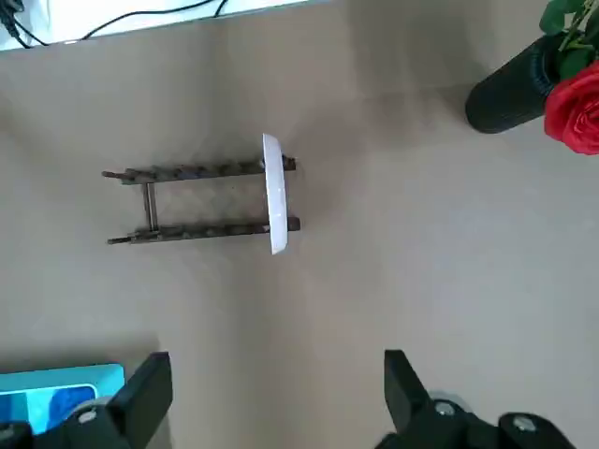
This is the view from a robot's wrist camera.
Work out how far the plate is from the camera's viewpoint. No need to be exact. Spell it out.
Forty-eight centimetres.
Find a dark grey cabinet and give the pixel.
Not found.
